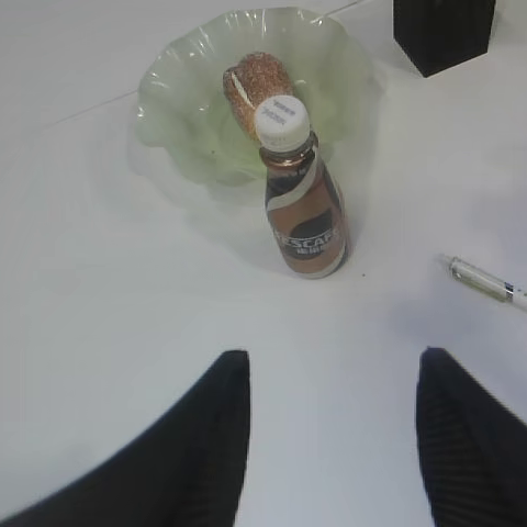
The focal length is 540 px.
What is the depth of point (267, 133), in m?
0.31
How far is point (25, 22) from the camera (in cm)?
67.5
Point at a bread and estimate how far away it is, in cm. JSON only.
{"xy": [259, 77], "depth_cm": 47.7}
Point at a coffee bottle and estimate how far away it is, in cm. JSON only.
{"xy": [303, 197], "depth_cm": 35.5}
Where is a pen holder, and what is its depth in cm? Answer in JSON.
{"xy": [443, 33], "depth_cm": 50.4}
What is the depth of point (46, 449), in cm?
40.3
